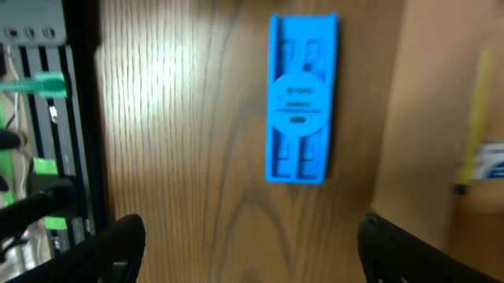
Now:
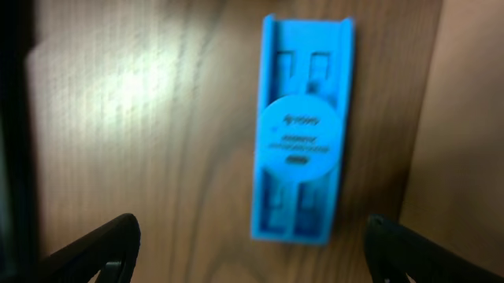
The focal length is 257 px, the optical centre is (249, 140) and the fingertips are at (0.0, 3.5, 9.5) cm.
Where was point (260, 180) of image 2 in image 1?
[271, 135]
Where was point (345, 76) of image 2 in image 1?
[330, 57]
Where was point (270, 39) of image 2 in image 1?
[275, 32]
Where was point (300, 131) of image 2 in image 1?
[299, 99]
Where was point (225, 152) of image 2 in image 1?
[244, 119]
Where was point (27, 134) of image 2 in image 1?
[96, 111]
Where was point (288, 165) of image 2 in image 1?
[291, 124]
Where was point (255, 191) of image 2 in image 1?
[267, 144]
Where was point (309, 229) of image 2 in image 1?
[309, 173]
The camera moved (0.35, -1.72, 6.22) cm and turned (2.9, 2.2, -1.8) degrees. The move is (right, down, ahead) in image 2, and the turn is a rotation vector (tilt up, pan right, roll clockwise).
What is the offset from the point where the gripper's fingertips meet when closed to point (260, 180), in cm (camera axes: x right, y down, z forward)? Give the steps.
Match in image 1: (271, 135)
Lens distortion: small
Without the rotation = (271, 135) rotated by (-2.9, -2.2, 1.8) degrees = (261, 149)
Shift in y = 149 - 180 = -31 px
Pixels from centre = 149 - 140 = 9 px
Depth = (focal length * move down - pixels from centre * move ahead) / shift = (257 * (-1.72) - 9 * 6.22) / (-31) = (-442.04 - 55.98) / (-31) = -498.02 / (-31) = 16.1 cm
Right of the camera = (x - centre x) * depth / focal length = (260 - 249) * 16.1 / 257 = 0.7 cm
Down from the camera = (y - centre y) * depth / focal length = (180 - 140) * 16.1 / 257 = 2.5 cm
From the fingertips = (right, down, depth) - fingertips = (0.7, 2.5, 16.1) - (0.0, 3.5, 9.5) = (0.7, -1.0, 6.6) cm
Between the fingers? no
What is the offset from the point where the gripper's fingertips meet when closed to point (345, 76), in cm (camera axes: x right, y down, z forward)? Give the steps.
Match in image 1: (330, 57)
Lens distortion: small
Without the rotation = (330, 57) rotated by (-2.9, -2.2, 1.8) degrees = (320, 74)
Shift in x = 320 - 345 = -25 px
Pixels from centre = 320 - 249 = 71 px
Depth = (focal length * move right - pixels from centre * move ahead) / shift = (257 * 0.35 - 71 * 6.22) / (-25) = (89.95 - 441.62) / (-25) = -351.67 / (-25) = 14.1 cm
Right of the camera = (x - centre x) * depth / focal length = (345 - 249) * 14.1 / 257 = 5.3 cm
Down from the camera = (y - centre y) * depth / focal length = (76 - 140) * 14.1 / 257 = -3.5 cm
From the fingertips = (right, down, depth) - fingertips = (5.3, -3.5, 14.1) - (0.0, 3.5, 9.5) = (5.3, -7.0, 4.6) cm
Between the fingers? no
